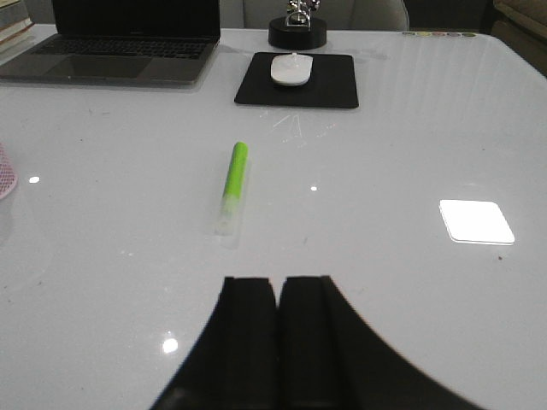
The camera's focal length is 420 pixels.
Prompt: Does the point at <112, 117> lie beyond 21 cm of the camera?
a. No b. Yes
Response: b

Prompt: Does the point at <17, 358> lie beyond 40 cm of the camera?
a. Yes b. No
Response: b

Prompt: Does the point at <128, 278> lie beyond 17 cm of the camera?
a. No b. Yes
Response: b

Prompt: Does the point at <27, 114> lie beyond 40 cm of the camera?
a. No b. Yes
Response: b

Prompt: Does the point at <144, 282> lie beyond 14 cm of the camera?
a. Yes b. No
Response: a

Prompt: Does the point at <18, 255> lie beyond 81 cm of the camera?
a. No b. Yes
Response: a

